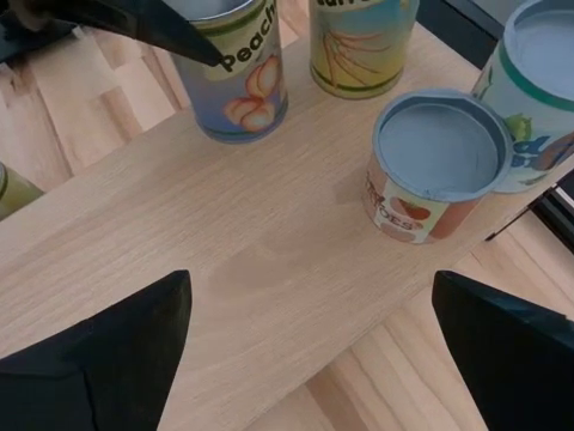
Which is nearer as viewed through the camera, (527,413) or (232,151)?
(527,413)

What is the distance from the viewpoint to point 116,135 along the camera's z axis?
456mm

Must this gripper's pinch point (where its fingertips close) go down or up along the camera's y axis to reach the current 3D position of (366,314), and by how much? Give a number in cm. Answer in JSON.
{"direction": "down", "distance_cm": 3.5}

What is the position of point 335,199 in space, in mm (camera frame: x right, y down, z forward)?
(30, -10, 245)

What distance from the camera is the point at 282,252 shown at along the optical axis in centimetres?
23.4

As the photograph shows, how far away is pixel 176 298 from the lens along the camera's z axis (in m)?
0.092

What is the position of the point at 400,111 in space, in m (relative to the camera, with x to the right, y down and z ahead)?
(0.059, -0.054, 0.205)

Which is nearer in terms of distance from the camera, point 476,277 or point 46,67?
point 476,277

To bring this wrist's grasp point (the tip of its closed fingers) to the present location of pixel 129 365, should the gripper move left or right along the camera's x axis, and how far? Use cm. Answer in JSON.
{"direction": "left", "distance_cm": 3.8}

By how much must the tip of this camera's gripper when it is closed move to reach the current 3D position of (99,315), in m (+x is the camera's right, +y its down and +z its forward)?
(-0.046, 0.001, -0.033)

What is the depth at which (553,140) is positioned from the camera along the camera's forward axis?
182 millimetres

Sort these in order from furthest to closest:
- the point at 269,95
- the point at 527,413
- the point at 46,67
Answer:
the point at 46,67, the point at 269,95, the point at 527,413

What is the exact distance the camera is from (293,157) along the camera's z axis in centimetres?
25.9

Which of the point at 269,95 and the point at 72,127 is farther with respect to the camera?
the point at 72,127

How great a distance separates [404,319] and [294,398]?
0.119 metres

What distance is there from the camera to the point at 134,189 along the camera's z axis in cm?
25.7

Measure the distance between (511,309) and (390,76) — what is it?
0.214 m

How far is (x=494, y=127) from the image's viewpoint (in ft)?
0.627

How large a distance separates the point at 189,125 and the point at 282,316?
0.150 metres

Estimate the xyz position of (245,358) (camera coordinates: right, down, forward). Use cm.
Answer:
(-2.3, 7.8, 21.1)

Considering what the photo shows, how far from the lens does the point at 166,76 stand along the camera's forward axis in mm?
488

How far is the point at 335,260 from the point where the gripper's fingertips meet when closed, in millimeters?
122

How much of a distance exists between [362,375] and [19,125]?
1.598 ft

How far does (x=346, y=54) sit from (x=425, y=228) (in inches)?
4.65

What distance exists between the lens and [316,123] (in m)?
0.269

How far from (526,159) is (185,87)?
0.192m

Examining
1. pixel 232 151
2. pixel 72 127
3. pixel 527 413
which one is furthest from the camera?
pixel 72 127
